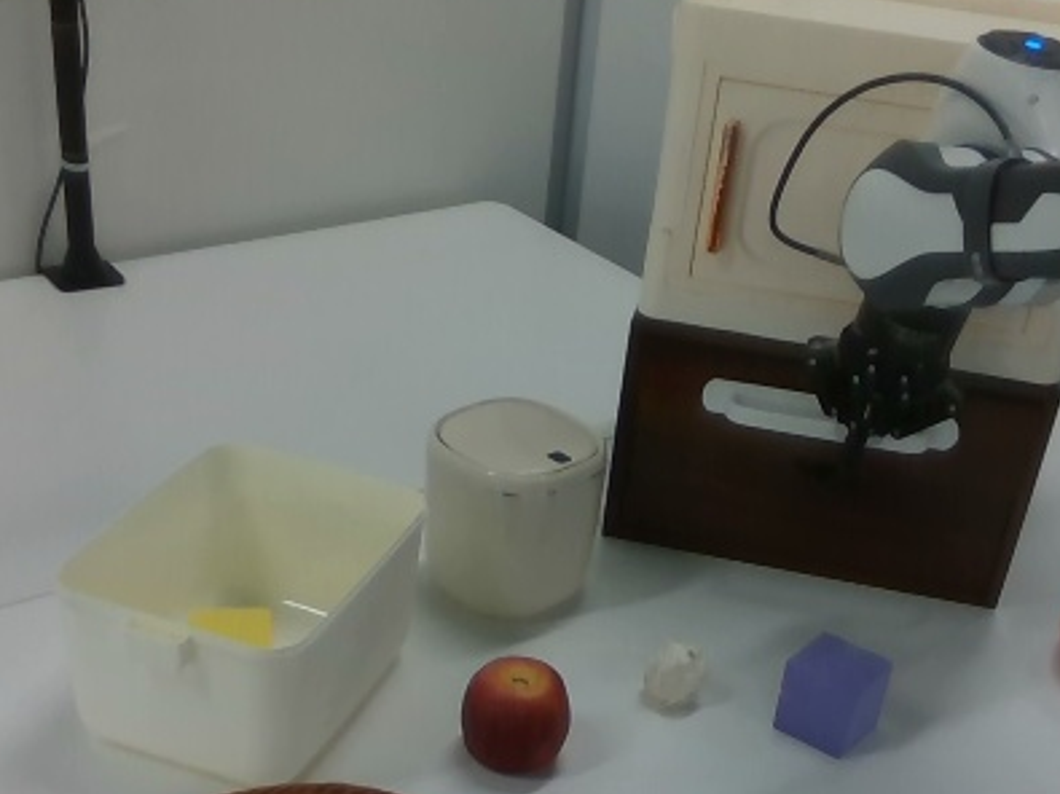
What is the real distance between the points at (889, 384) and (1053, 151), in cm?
25.7
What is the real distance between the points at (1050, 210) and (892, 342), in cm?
31.1
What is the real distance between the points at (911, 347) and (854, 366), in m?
0.063
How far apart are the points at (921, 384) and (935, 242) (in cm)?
28.3
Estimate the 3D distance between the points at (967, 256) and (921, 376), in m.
0.295
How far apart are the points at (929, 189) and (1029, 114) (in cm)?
12.1
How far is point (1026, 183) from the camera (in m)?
0.884
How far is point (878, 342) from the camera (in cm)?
118.3
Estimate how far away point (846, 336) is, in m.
1.216
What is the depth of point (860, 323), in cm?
119.8
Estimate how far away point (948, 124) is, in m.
1.061
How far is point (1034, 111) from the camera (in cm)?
101.7
